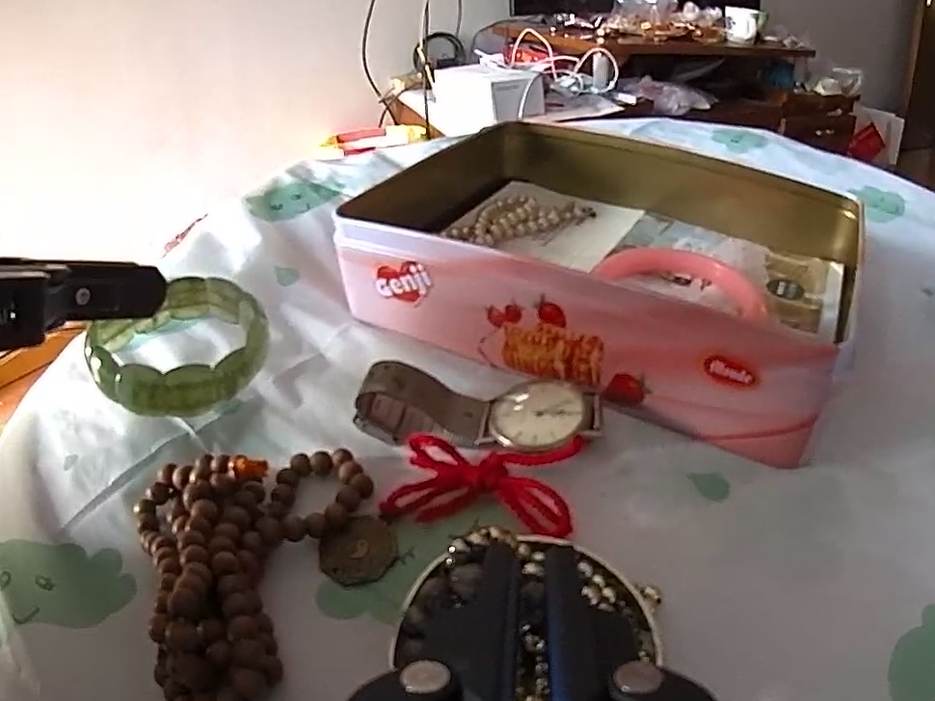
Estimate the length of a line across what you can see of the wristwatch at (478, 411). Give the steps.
Actual size: about 7.7 cm
Endpoints: (356, 397), (601, 425)
Size in pixels = sqrt((601 - 356)^2 + (425 - 397)^2) = 247 px
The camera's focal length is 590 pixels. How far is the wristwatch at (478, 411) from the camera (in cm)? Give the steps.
Distance from the camera = focal length * actual size / size in pixels = 590 * 7.7 / 247 = 18.4 cm
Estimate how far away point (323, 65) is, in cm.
121.1
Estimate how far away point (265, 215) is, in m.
0.293
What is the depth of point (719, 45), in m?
1.170
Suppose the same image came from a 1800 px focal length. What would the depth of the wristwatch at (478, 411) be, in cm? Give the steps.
Distance from the camera = focal length * actual size / size in pixels = 1800 * 7.7 / 247 = 56.1 cm
